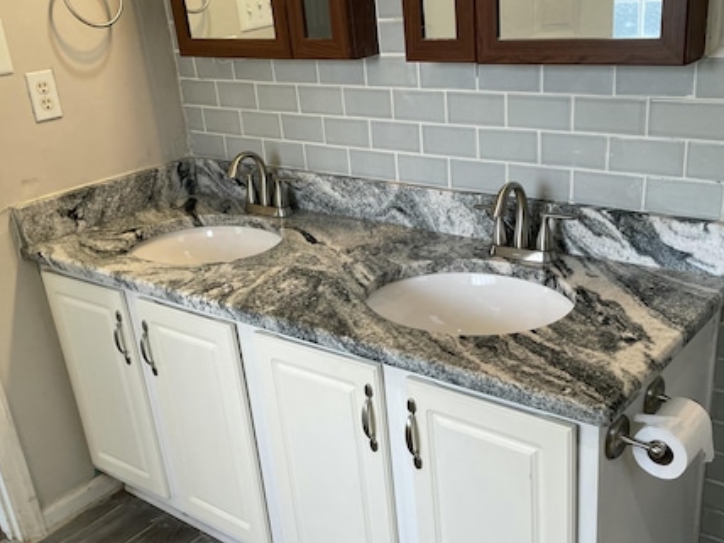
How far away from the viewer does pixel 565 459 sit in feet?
4.04

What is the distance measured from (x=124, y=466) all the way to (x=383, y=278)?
975mm

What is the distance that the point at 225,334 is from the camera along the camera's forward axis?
67.2 inches

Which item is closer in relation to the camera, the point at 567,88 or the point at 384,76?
the point at 567,88

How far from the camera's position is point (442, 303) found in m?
1.76

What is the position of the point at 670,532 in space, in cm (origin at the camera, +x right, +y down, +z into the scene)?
(61, 51, 157)

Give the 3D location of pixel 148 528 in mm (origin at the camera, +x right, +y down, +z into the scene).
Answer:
(-576, 694, 2217)

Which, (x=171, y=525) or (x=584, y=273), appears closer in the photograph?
(x=584, y=273)

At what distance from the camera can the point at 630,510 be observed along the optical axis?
1372 mm

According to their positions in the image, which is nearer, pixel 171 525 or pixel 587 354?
pixel 587 354

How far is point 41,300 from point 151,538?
2.25 feet

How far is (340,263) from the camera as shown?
1776 millimetres

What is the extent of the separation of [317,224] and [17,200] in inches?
28.7

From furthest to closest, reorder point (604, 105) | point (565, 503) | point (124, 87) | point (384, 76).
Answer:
1. point (124, 87)
2. point (384, 76)
3. point (604, 105)
4. point (565, 503)

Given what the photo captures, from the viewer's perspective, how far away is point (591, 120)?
5.24 feet

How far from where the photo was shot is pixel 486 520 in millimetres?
1391

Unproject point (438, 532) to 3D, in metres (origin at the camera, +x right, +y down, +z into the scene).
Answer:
(0.14, 0.48, 1.49)

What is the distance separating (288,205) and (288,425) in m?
0.71

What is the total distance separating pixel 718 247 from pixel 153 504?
1.64 m

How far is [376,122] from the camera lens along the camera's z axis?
1.96 metres

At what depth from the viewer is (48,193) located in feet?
6.95

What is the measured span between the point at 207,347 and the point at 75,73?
33.2 inches

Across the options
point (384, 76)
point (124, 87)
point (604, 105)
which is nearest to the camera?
point (604, 105)
